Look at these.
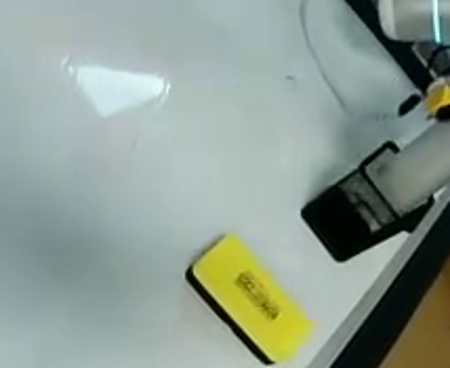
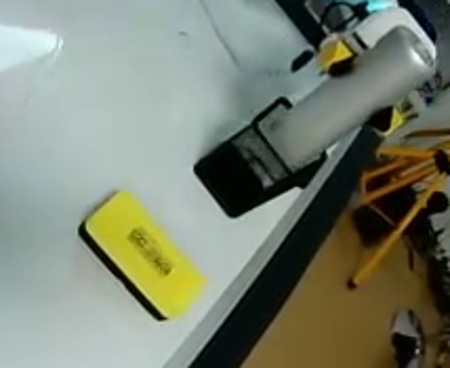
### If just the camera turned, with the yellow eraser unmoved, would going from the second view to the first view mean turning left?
Yes

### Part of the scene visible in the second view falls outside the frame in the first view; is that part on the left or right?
Right

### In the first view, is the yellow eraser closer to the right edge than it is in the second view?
Yes

